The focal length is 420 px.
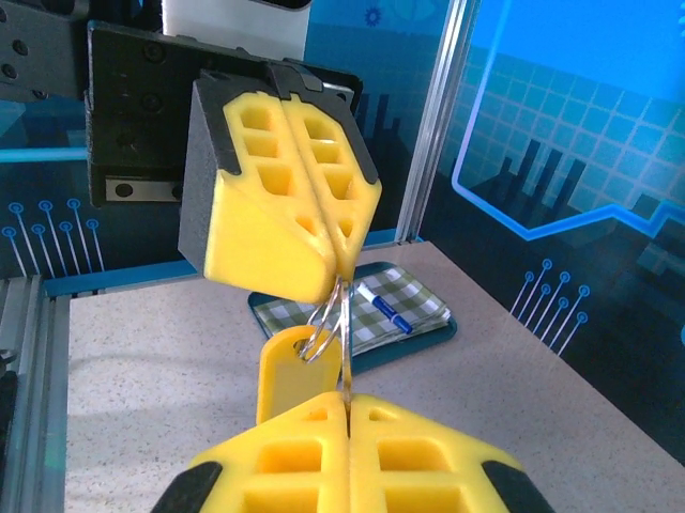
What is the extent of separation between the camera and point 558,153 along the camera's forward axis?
654mm

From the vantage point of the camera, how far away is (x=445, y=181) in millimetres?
885

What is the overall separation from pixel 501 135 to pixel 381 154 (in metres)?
0.238

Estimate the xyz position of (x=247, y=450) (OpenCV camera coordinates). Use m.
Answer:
(-0.016, 0.031, 0.068)

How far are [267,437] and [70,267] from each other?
0.775m

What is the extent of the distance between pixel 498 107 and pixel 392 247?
342mm

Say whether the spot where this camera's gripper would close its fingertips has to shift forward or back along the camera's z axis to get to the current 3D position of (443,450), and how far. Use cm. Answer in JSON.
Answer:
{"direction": "back", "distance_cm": 2.5}

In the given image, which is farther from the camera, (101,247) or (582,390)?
(101,247)

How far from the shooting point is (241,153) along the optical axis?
10.8cm

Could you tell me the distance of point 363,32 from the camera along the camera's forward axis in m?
0.706

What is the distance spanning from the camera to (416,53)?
0.775m

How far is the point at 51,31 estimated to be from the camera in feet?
0.557

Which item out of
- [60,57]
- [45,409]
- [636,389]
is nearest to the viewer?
[60,57]

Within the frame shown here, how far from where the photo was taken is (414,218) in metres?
0.967

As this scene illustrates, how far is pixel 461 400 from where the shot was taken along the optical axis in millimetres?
593

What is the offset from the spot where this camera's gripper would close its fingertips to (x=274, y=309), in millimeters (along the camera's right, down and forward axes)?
(-113, 44, 581)

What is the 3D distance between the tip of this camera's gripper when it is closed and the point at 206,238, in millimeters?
60

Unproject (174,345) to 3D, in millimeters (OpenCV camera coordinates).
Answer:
(-244, 123, 603)

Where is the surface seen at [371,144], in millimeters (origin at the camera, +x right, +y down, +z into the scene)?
(56, -233, 842)

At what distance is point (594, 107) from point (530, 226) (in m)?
0.205

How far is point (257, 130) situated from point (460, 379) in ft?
1.917

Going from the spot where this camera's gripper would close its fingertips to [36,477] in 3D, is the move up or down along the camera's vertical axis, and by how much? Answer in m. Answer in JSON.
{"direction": "down", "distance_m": 0.194}

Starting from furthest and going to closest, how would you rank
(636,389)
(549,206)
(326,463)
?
1. (549,206)
2. (636,389)
3. (326,463)

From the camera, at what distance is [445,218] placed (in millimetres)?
905

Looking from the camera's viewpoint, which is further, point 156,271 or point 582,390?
point 156,271

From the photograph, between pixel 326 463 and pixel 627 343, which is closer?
pixel 326 463
